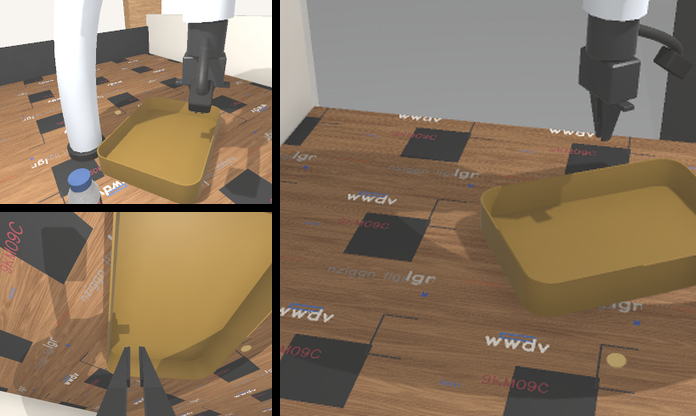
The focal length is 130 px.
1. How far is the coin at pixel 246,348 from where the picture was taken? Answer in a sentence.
From where the picture was taken, the coin at pixel 246,348 is about 28 cm away.
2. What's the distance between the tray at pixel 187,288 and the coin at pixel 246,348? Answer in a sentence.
The distance from the tray at pixel 187,288 to the coin at pixel 246,348 is 22 cm.
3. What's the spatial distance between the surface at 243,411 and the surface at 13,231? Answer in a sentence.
As the crow flies, the surface at 243,411 to the surface at 13,231 is 85 cm.
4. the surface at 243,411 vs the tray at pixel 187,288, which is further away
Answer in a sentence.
Between the surface at 243,411 and the tray at pixel 187,288, the greater distance from the camera belongs to the surface at 243,411.
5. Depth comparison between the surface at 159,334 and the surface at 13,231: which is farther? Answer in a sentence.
Checking the surface at 159,334 against the surface at 13,231, the farther from the camera turns out to be the surface at 159,334.
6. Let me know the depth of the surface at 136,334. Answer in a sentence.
Measured from the camera, the surface at 136,334 is 25 cm away.
